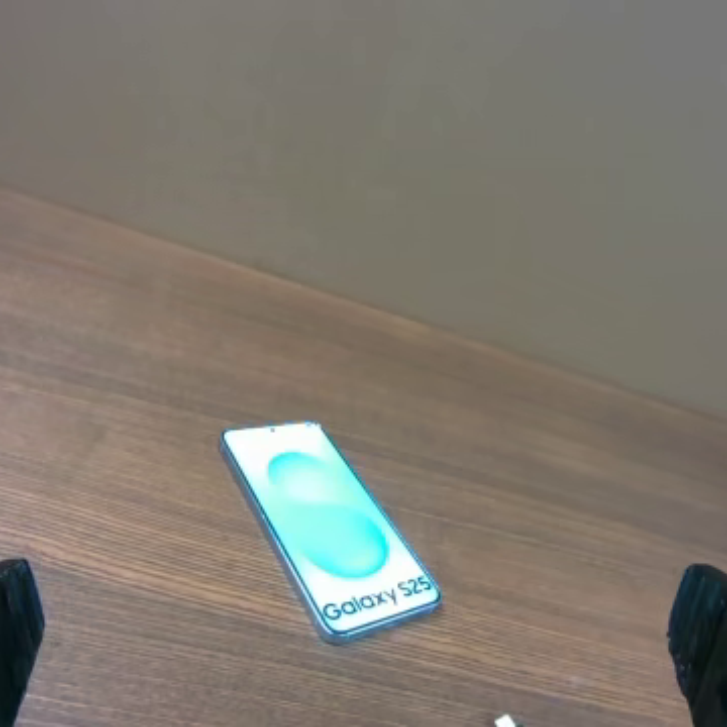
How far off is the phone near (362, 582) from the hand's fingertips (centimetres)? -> 24.3
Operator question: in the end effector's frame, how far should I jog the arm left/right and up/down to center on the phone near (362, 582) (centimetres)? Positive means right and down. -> (-0.2, 16.9)
